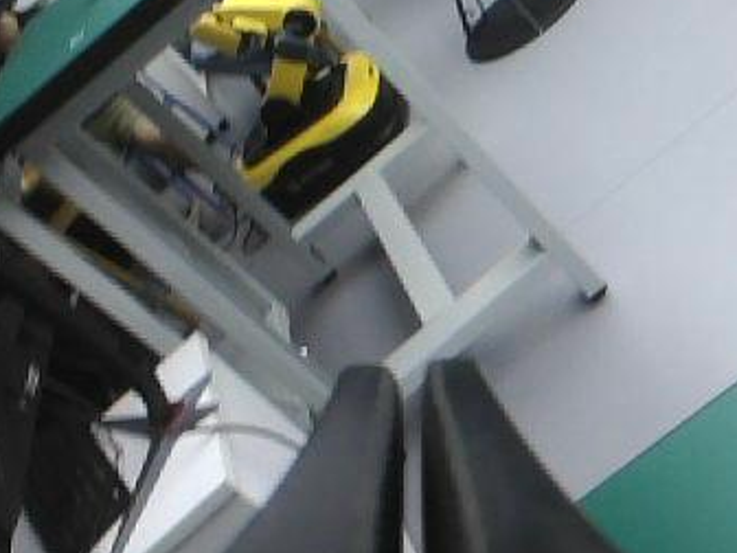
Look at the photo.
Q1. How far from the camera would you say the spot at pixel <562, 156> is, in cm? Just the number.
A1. 236

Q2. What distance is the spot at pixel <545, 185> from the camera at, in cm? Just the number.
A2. 233

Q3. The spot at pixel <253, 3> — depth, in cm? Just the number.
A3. 294

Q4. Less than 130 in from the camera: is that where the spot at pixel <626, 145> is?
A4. yes

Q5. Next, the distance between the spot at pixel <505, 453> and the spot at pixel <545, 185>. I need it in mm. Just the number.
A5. 2276

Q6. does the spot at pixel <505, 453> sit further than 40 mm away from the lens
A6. yes

